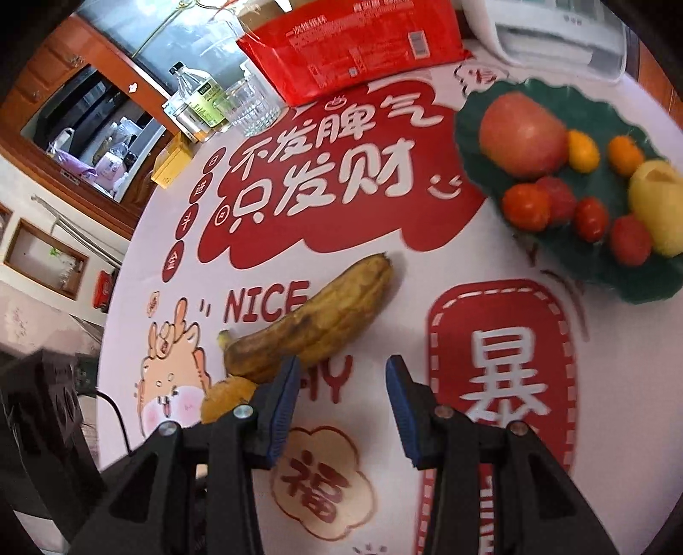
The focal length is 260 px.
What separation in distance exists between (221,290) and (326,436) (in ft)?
0.557

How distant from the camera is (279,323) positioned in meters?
0.156

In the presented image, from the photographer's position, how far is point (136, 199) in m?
0.993

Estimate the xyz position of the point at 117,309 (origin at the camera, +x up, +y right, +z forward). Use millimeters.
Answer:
(-31, -452, 379)

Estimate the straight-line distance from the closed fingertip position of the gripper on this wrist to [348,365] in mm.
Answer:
35

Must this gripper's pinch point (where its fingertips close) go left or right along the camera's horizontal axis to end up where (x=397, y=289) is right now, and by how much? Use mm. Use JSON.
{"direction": "right", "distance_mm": 34}

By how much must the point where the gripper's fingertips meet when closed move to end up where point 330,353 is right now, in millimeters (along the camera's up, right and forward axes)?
(1, -8, 24)

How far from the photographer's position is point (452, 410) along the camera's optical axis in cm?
7.6

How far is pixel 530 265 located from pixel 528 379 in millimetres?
70

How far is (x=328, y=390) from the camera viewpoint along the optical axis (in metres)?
0.162

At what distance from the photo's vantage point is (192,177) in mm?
397

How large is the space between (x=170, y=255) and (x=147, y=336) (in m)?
0.123

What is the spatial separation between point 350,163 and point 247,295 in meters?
0.155

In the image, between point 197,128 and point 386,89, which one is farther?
point 197,128

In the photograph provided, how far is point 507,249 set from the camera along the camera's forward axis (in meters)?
0.143

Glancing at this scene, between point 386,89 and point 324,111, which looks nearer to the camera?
point 386,89

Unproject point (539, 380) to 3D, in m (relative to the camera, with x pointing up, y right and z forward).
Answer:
(-0.049, 0.112, 0.111)

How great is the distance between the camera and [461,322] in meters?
0.143

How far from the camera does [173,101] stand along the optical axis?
39.0 centimetres

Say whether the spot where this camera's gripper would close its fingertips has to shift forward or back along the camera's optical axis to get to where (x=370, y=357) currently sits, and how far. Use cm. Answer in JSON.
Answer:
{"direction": "forward", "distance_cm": 2.9}

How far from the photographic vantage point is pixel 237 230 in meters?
0.260

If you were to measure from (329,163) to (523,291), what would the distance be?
208 mm

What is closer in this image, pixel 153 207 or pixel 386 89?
pixel 386 89

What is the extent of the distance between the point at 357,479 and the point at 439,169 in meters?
0.233

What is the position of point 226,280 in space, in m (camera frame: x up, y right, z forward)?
(0.013, -0.114, 0.239)

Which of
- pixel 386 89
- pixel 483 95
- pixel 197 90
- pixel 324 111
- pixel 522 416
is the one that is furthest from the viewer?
pixel 197 90

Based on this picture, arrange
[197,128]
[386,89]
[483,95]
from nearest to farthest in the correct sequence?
1. [483,95]
2. [386,89]
3. [197,128]
